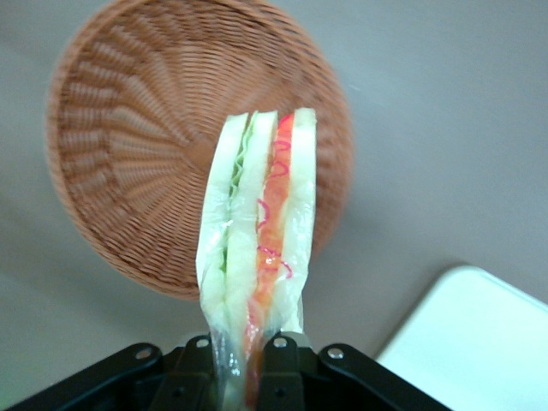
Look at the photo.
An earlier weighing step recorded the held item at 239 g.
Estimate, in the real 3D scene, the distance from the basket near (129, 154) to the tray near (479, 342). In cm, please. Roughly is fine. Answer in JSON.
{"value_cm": 45}
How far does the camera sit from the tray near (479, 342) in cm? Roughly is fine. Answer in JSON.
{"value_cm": 38}
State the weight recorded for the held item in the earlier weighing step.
The recorded weight was 239 g.
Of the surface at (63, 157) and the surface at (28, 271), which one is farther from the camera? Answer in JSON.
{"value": "surface at (28, 271)"}
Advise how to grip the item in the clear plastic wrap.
Gently, without squashing it.
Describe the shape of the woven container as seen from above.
It is round.
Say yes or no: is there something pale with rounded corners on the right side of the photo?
Yes, at the lower right.
